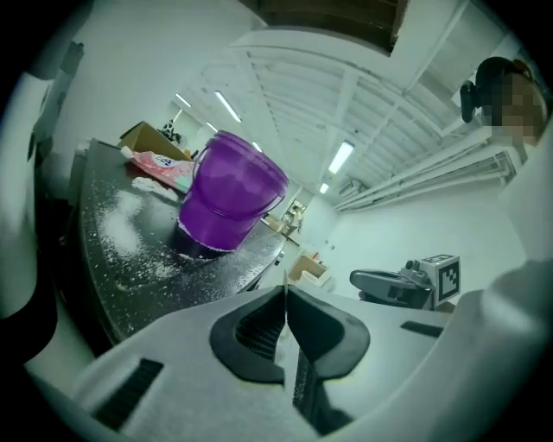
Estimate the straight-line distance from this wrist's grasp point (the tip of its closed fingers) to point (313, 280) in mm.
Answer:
2603

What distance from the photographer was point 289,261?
3.672 meters

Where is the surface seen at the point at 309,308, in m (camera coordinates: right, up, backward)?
(0.019, -0.057, -0.075)

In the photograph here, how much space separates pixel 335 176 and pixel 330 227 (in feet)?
7.340

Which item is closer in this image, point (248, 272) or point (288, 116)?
point (248, 272)

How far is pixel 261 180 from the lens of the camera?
0.179 m

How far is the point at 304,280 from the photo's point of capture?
93.06 inches

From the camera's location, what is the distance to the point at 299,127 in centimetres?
253.7

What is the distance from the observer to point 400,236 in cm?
146.5

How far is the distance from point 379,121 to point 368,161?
991mm

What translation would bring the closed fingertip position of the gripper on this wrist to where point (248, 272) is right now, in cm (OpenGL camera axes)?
(-6.1, -3.1, -9.2)

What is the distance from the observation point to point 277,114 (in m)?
2.486

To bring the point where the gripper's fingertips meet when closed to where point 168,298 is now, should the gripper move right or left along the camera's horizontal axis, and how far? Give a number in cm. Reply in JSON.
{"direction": "left", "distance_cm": 10.5}

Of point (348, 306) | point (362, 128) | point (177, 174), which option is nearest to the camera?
point (348, 306)

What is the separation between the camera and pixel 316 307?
0.069 meters

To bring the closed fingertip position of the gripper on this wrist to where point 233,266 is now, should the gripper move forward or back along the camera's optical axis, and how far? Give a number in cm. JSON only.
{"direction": "forward", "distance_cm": 8.0}

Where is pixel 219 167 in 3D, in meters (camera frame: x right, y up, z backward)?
(-0.084, 0.073, -0.162)

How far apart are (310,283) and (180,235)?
2.511m

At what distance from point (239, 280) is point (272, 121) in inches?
147.95

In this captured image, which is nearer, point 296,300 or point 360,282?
point 296,300

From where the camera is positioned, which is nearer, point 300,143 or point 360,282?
point 360,282

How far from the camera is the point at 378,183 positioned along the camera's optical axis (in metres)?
2.450

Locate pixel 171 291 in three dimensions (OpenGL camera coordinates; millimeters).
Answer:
(-99, -64, -89)

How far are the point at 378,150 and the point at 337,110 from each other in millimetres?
966

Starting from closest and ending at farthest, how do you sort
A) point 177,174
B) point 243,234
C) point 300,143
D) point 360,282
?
point 360,282 → point 243,234 → point 177,174 → point 300,143

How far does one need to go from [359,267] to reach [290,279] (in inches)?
58.94

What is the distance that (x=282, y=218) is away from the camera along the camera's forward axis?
534.4cm
